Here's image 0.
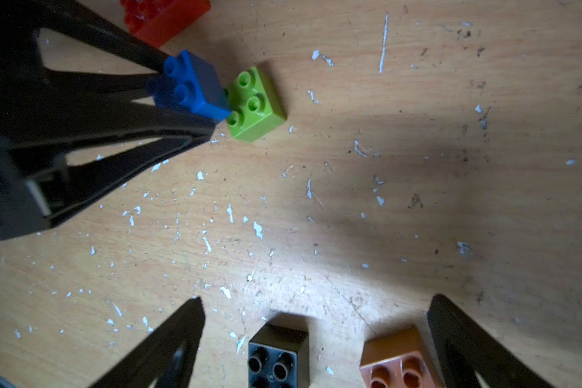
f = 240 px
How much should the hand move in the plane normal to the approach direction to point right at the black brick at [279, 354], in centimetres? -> 1.7 centimetres left and 5.5 centimetres down should do it.
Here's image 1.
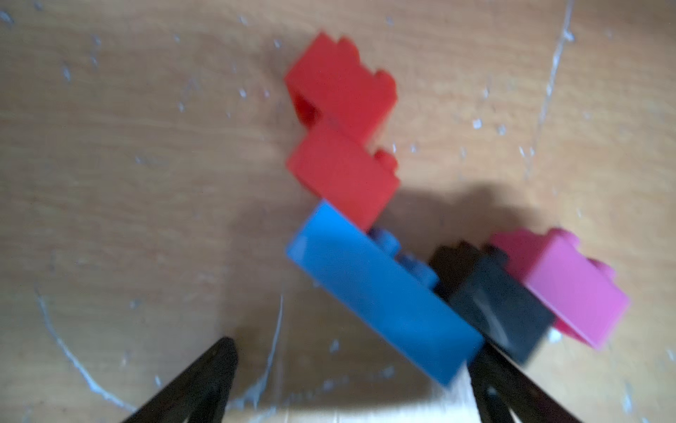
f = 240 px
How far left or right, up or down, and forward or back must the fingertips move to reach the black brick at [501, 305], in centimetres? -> To get to the black brick at [501, 305]: 4.7 centimetres right, 3.2 centimetres up and 1.0 centimetres back.
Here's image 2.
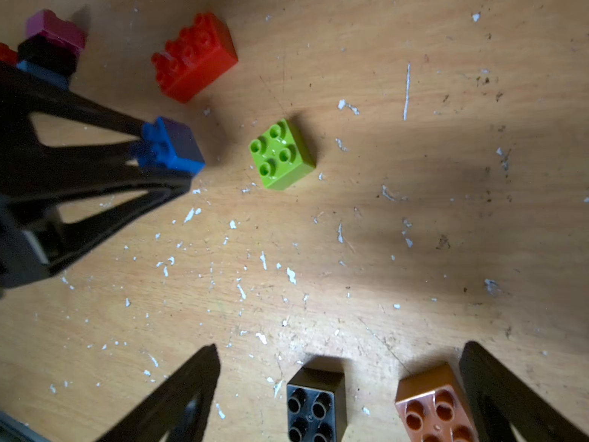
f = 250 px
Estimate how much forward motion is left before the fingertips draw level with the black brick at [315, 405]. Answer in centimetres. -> 2.1 centimetres from the fingertips.
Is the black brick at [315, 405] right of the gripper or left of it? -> It's left for the black brick at [315, 405].
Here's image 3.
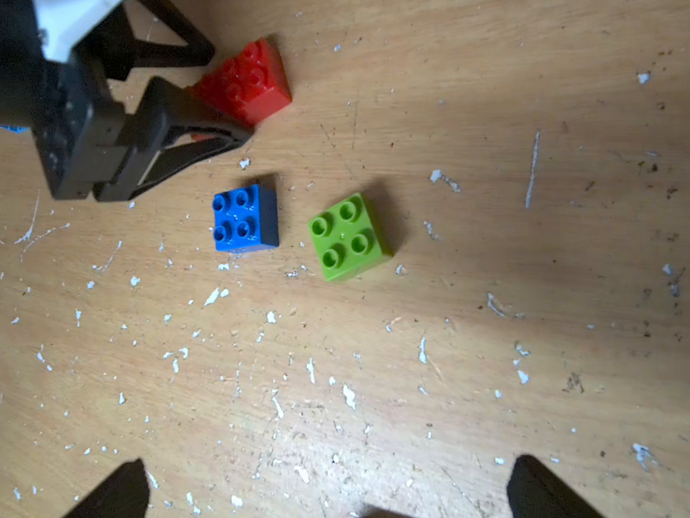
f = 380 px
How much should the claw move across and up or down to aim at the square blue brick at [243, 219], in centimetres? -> Move 4.2 centimetres left and 1.5 centimetres up.
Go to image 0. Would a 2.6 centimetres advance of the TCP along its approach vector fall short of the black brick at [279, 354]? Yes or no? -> No
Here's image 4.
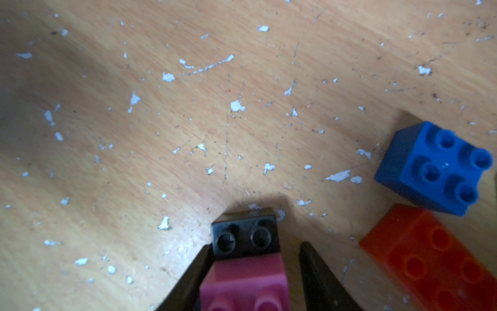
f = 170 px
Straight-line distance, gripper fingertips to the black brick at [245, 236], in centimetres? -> 2.1 centimetres from the fingertips.
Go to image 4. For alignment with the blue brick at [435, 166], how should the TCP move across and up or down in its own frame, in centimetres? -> Move the gripper 8.2 centimetres right and 4.9 centimetres up.
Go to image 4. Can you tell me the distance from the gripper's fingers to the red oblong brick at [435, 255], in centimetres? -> roughly 8.4 centimetres
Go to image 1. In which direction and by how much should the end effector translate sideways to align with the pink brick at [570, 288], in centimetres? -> Close to 7.0 centimetres right.
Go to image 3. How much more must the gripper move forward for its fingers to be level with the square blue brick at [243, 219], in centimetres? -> Looks like 13.3 centimetres.
